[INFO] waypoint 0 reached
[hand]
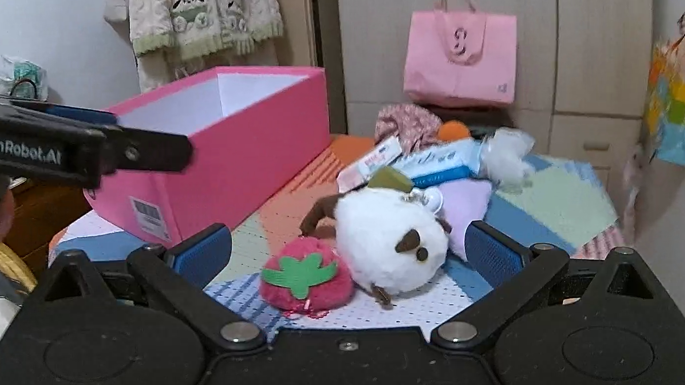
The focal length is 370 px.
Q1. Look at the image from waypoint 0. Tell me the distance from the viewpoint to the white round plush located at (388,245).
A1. 24 cm.

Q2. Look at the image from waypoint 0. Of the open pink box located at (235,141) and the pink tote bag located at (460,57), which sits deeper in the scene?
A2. The pink tote bag.

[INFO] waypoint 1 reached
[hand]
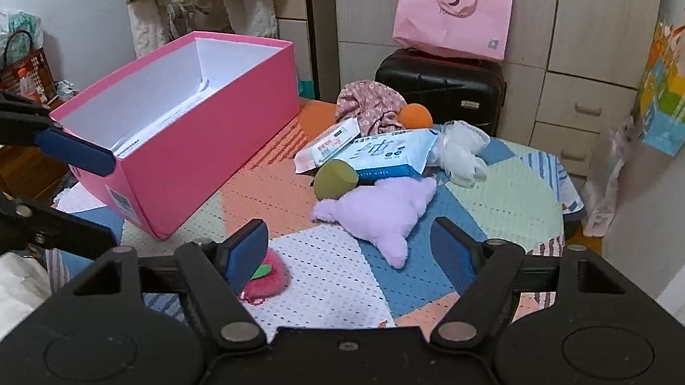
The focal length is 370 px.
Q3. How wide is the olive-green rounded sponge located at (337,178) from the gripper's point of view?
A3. 5 cm.

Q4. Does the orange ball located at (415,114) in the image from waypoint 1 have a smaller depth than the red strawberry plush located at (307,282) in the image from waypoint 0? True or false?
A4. False.

